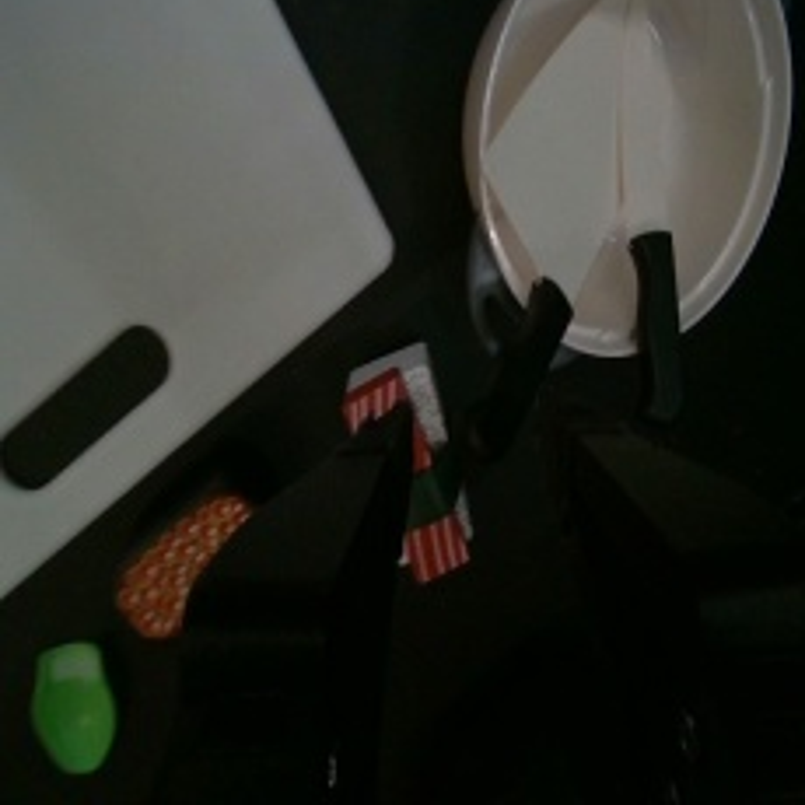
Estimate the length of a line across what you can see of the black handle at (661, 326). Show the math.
Actual size ≈ 1.7 cm
Edges: (640, 328), (678, 325)
Size in the image = √((678 − 640)² + (328 − 325)²) = 38 px
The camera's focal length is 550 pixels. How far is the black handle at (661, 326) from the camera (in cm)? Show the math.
Distance = focal length × actual size ÷ size in the image = 550 × 1.7 ÷ 38 = 24.6 cm
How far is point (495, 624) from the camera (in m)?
0.30
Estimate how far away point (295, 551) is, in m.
0.08
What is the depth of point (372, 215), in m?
0.23
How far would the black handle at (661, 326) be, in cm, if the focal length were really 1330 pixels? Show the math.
Distance = focal length × actual size ÷ size in the image = 1330 × 1.7 ÷ 38 = 59.5 cm
